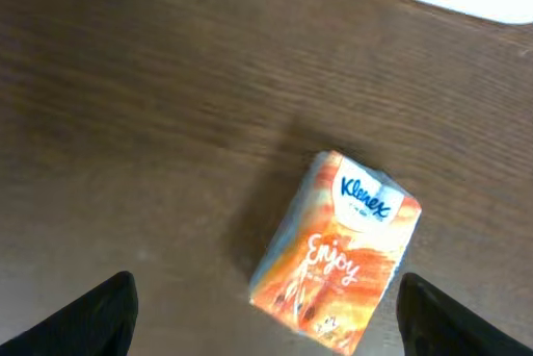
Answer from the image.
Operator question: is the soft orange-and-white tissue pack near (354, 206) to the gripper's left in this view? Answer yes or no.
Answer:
No.
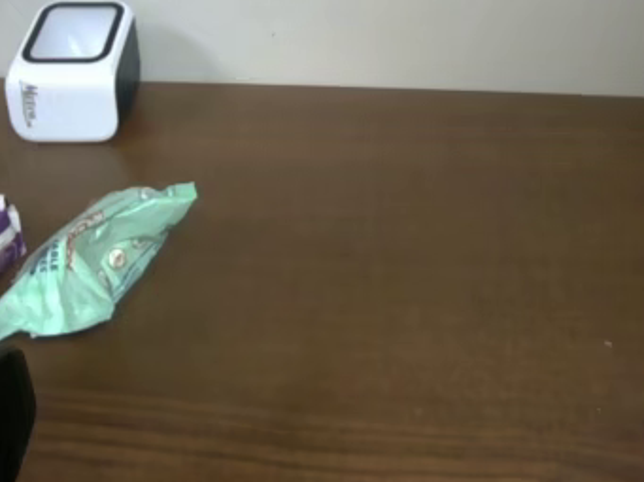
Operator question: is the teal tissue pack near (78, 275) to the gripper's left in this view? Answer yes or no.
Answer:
Yes.
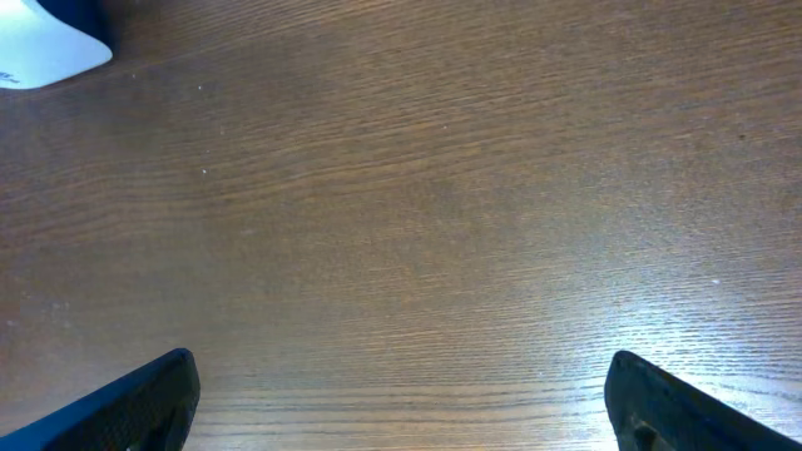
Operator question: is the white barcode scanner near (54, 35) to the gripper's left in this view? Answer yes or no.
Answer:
Yes.
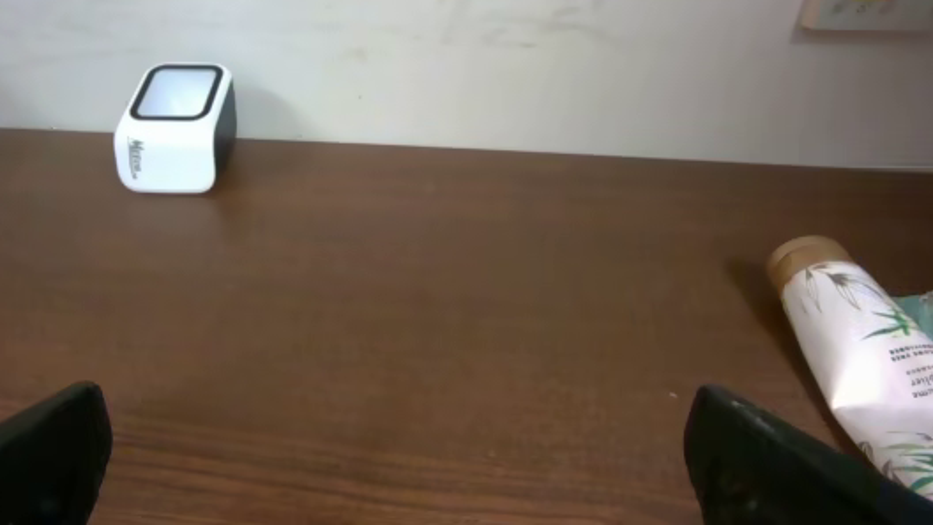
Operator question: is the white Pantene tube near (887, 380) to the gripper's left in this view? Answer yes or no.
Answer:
No.
